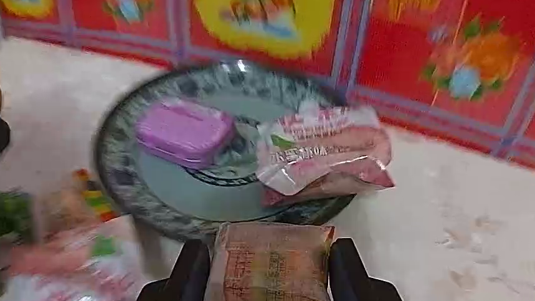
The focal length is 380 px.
From the camera's view, which of the two is not the leftmost: the purple snack or the pink-white packet at (327, 150)?
[1] the purple snack [2] the pink-white packet
-> 2
Starting at the purple snack in the picture, which horizontal direction leads away from the pink-white packet at (327, 150), left or right?
[1] left [2] right
-> 1
